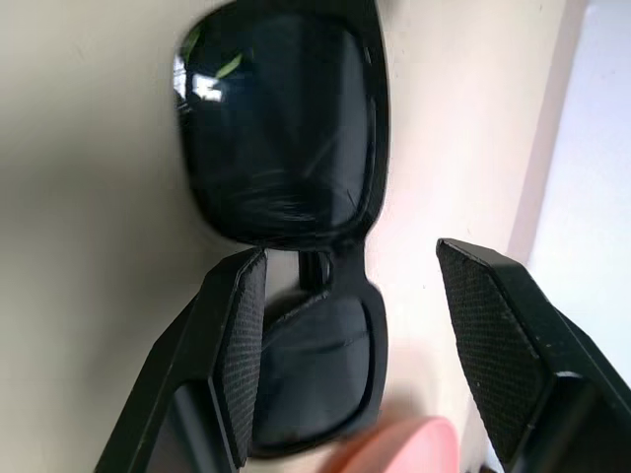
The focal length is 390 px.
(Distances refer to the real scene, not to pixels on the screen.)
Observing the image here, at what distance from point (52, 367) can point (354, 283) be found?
83mm

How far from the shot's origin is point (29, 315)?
71mm

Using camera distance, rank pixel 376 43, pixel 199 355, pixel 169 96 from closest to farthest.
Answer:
pixel 199 355
pixel 169 96
pixel 376 43

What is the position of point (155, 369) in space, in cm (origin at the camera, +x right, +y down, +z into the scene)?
(-2.5, 2.2, 6.1)

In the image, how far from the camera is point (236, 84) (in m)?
0.085

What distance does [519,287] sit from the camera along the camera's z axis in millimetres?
69

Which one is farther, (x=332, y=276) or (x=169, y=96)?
(x=332, y=276)

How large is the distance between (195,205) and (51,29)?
0.136 ft

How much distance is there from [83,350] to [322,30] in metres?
0.092

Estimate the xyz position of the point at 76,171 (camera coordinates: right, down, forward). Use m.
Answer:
(-0.045, -0.012, 0.074)

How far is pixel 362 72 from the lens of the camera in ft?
0.353

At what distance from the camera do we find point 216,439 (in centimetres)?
6.3

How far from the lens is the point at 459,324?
0.088m

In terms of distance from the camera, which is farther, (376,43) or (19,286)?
(376,43)

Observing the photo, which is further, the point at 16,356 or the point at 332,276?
the point at 332,276

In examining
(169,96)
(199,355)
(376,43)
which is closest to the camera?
(199,355)

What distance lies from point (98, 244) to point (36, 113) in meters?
0.026

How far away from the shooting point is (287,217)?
0.099m

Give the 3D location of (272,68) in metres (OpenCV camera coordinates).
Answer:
(-0.008, -0.038, 0.089)

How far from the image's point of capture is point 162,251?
0.277 ft

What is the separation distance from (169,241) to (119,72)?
0.117 feet

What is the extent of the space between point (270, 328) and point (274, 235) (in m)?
0.025

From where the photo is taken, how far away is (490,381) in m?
0.073
